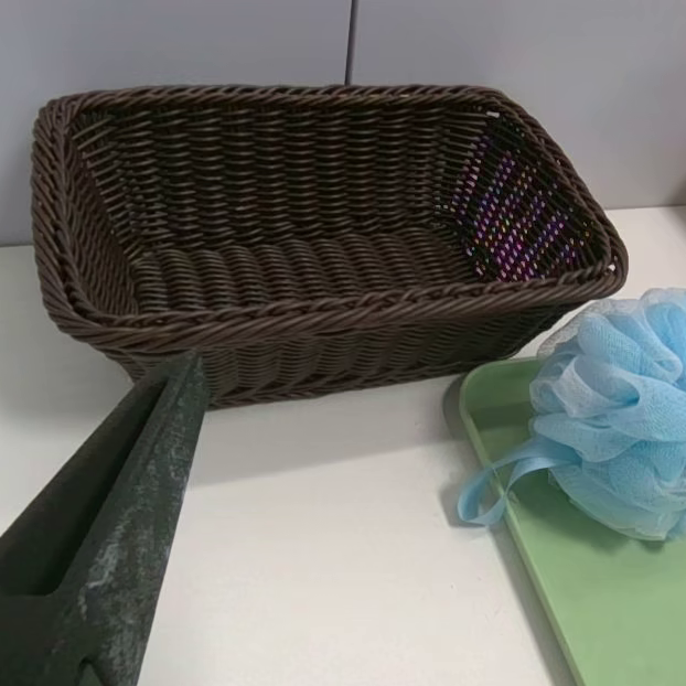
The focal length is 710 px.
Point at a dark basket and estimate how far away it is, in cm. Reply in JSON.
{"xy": [343, 235], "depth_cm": 50.0}
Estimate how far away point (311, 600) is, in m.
0.34
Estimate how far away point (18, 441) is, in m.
0.37
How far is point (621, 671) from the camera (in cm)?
33.4
